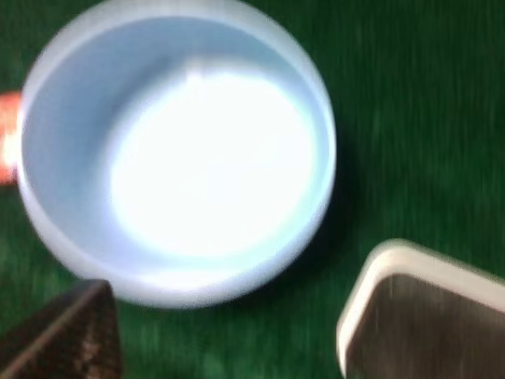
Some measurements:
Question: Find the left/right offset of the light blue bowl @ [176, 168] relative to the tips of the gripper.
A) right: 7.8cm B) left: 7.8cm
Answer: B

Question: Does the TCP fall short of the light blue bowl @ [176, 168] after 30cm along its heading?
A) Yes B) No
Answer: B

